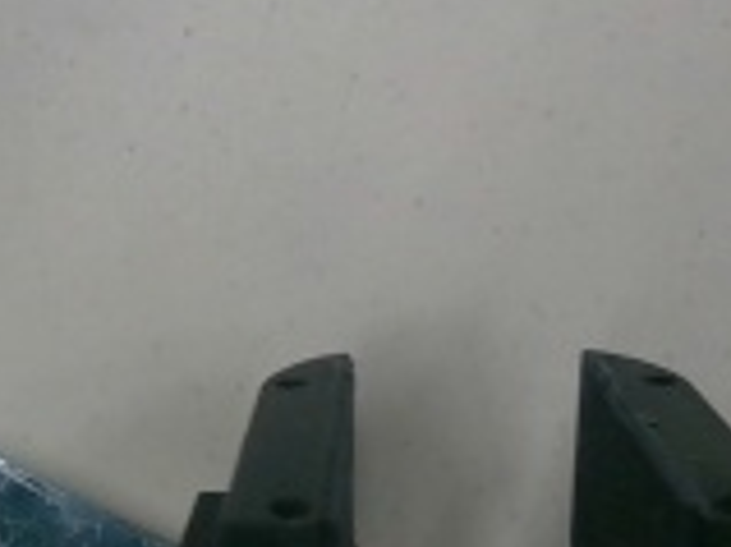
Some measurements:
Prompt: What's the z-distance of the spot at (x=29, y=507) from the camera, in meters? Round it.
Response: around 0.11 meters

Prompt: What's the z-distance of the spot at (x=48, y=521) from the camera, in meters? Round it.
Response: around 0.11 meters

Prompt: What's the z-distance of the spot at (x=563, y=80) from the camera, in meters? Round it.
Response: around 0.13 meters

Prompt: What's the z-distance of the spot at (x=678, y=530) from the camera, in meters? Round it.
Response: around 0.07 meters

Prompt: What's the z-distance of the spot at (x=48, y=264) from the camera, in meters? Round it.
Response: around 0.12 meters

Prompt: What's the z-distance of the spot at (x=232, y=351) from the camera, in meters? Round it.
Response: around 0.12 meters

